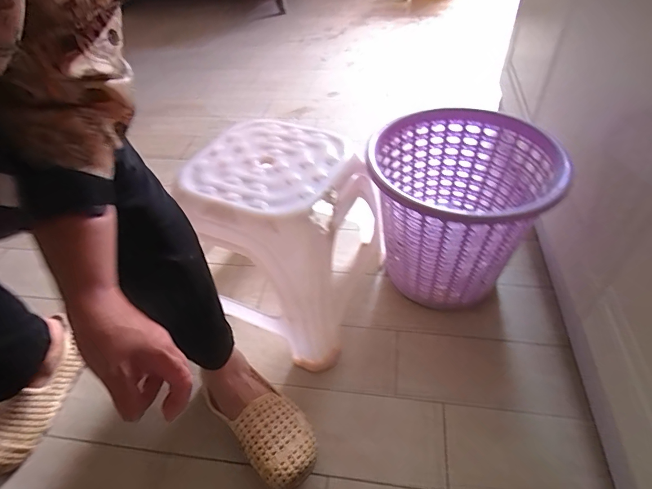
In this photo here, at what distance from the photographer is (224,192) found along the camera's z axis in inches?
21.06

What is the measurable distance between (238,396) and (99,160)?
1.135 ft

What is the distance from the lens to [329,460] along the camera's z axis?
545 millimetres

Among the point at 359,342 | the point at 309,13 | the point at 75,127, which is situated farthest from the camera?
the point at 309,13

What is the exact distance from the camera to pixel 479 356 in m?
0.645

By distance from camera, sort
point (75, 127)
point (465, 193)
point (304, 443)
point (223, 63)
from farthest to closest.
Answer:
point (223, 63) → point (465, 193) → point (304, 443) → point (75, 127)

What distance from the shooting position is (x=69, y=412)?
2.026 ft

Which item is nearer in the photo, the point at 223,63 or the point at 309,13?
the point at 223,63

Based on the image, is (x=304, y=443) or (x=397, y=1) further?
(x=397, y=1)

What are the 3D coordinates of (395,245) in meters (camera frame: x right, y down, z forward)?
(0.111, 0.002, 0.636)

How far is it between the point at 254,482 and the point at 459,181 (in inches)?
23.11

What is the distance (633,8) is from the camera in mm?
483

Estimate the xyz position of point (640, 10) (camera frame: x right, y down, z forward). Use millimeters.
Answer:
(368, -274, 470)

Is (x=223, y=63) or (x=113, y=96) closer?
(x=113, y=96)

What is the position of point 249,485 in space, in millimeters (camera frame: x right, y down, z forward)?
(-101, 320, 533)

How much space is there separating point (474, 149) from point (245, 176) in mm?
402

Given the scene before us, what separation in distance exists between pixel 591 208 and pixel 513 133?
0.531 feet

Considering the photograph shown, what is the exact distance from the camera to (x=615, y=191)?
1.858ft

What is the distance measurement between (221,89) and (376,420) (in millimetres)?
1219

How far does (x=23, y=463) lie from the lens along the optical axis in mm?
563

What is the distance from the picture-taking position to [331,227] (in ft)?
1.785

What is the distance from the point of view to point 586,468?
519mm

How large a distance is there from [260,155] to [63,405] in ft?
1.607
